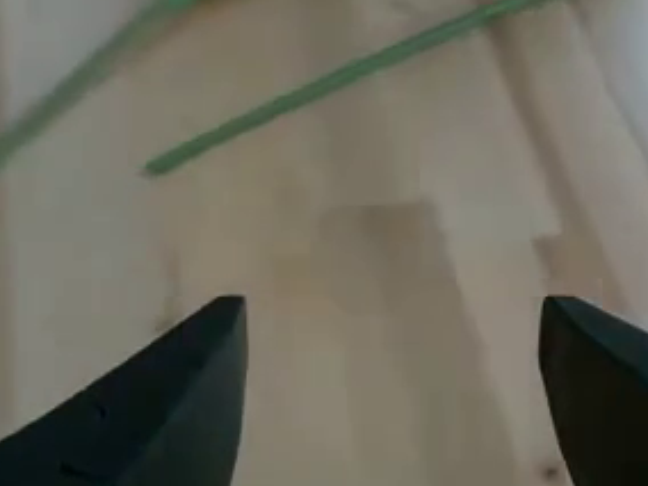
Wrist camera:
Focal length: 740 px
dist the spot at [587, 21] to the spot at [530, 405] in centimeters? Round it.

17 cm

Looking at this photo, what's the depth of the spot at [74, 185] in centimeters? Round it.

24 cm

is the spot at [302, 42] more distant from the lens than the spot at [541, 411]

yes

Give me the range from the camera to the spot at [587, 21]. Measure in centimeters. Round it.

30 cm

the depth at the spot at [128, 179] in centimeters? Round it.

24 cm

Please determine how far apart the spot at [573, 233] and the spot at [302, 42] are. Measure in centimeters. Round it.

12 cm

